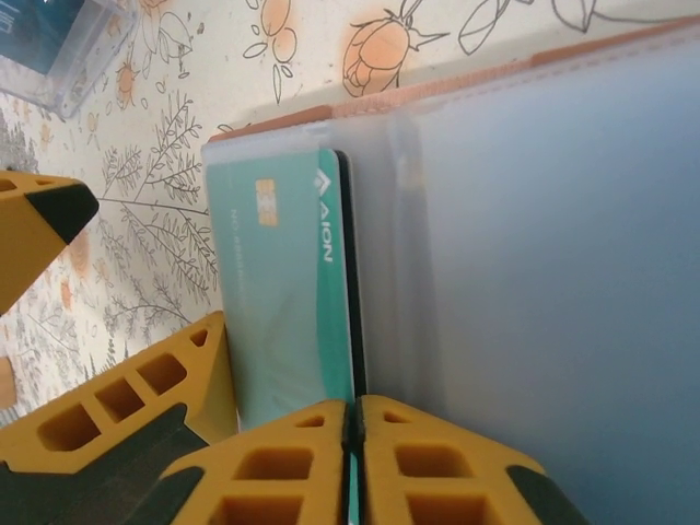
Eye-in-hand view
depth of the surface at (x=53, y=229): 17.6 centimeters
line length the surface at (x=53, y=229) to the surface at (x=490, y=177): 17.8 centimeters
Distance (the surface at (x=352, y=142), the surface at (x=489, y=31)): 3.3 centimeters
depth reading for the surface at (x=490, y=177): 7.8 centimeters
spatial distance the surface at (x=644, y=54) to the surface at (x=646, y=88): 0.5 centimeters
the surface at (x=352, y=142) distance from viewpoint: 9.3 centimeters
